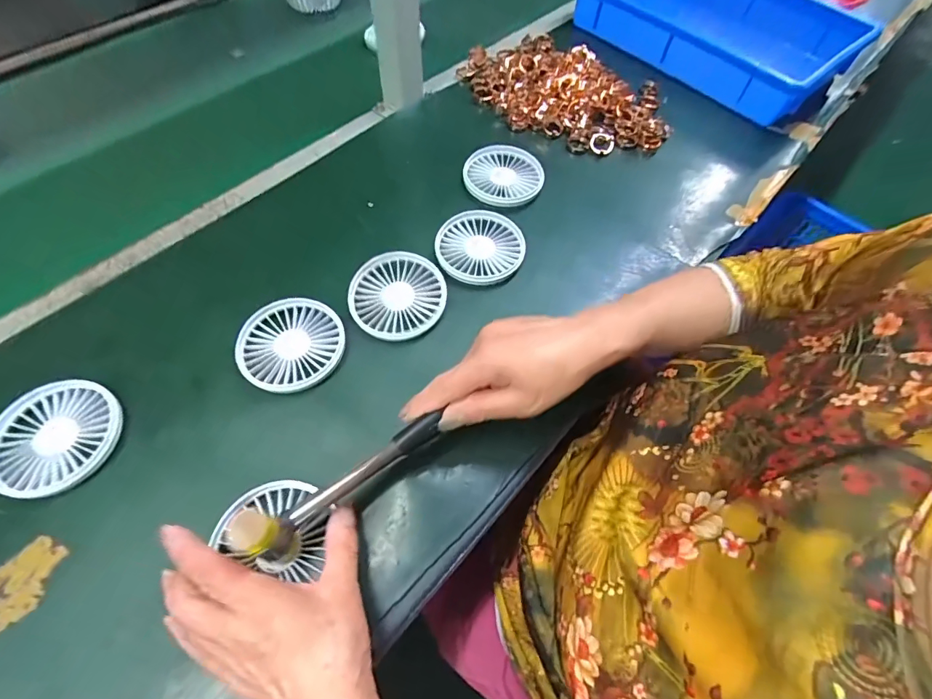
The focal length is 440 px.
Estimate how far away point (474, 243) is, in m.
0.436
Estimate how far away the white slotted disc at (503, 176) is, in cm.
49.3
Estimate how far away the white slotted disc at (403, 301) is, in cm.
40.5
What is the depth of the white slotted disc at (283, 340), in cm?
37.9
